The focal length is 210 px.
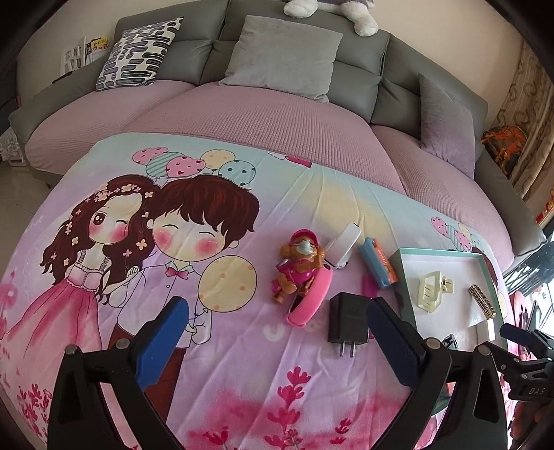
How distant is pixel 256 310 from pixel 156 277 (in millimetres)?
113

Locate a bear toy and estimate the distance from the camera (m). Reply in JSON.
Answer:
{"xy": [299, 262], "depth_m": 0.214}

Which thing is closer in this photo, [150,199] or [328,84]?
[150,199]

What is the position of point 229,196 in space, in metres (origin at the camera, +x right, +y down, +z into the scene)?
(-0.064, -0.057, 0.281)

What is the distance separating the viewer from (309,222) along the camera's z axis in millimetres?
286

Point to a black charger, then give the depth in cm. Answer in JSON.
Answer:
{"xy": [348, 322], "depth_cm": 19.2}

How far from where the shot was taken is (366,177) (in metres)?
0.434

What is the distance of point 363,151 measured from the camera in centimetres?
47.9

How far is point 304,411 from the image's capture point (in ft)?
0.493

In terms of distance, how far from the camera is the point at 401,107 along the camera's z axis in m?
0.691

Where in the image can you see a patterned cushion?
(138,55)

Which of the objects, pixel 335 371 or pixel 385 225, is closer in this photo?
pixel 335 371

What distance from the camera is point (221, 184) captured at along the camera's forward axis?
0.957 ft

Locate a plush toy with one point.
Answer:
(364, 19)

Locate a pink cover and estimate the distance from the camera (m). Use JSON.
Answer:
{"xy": [262, 114], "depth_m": 0.482}

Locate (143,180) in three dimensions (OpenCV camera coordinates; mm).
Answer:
(-197, -85, 263)

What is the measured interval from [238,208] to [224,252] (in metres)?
0.066

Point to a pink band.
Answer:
(311, 297)

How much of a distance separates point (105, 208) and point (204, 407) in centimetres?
27.0

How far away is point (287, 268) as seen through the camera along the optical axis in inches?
8.49

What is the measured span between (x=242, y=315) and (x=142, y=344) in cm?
14.1

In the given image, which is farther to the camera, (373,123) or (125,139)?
(373,123)

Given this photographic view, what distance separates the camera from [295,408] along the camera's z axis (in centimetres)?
15.1
